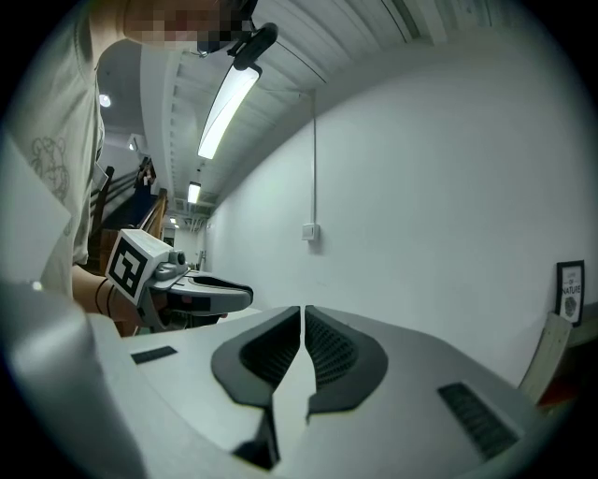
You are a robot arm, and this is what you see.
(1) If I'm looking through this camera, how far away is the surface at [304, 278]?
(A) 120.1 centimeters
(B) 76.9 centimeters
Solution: B
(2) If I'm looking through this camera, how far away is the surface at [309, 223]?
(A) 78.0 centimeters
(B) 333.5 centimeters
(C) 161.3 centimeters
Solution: A
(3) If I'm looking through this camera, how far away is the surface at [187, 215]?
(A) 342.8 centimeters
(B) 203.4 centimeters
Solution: A
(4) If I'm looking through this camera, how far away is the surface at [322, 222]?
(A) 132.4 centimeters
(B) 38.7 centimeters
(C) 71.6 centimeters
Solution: C
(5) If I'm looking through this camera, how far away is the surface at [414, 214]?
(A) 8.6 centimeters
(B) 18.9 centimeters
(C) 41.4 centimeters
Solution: C
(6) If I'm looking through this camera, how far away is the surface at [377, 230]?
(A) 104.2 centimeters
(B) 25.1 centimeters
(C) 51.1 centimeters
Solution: C
